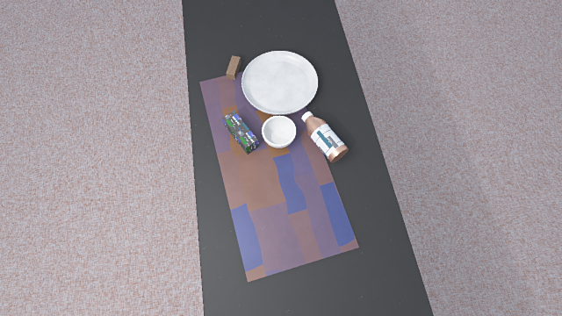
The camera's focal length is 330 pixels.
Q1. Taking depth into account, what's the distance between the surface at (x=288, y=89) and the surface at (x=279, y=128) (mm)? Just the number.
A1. 134

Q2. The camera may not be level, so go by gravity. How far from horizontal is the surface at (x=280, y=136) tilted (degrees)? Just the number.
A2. 1

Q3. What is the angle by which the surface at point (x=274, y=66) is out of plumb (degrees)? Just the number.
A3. 89

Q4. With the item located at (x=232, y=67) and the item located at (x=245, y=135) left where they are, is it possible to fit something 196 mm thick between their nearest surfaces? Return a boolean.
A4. False

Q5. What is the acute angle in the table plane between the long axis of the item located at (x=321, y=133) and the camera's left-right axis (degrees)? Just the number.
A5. 55

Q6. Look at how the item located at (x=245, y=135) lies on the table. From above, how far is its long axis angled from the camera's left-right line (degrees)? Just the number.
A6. 53

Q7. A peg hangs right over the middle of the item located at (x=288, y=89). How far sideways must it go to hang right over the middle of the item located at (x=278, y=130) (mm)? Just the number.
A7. 169

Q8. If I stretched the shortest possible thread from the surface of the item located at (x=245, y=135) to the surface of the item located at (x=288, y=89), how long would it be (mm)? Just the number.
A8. 55

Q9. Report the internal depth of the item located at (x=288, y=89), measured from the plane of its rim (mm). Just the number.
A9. 22

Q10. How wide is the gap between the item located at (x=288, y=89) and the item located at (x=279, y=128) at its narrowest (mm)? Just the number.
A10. 15

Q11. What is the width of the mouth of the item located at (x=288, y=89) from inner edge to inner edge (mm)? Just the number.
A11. 217

